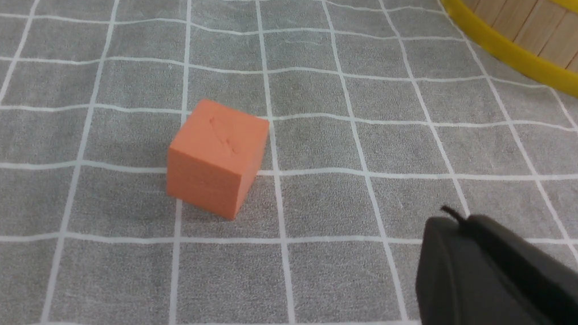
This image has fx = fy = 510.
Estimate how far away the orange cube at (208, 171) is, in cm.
23.3
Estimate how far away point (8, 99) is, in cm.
27.0
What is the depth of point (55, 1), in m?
0.334
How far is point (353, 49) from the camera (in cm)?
34.6
